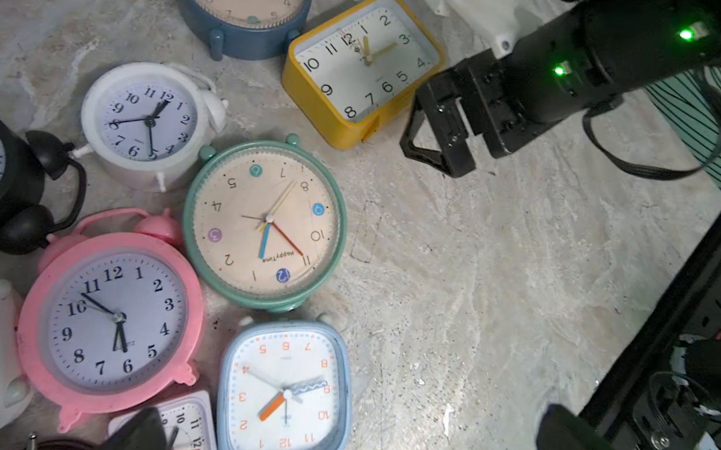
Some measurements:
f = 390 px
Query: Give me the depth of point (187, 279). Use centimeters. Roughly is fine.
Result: Approximately 27 centimeters.
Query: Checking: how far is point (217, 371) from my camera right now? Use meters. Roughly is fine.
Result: Estimated at 0.30 meters.
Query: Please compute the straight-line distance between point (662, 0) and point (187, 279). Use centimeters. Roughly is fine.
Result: approx 30 centimeters
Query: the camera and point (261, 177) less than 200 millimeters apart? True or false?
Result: False.
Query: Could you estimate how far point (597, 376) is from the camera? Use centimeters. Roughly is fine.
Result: About 39 centimeters from the camera.
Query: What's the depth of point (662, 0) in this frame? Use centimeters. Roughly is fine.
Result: 17 centimeters, roughly.
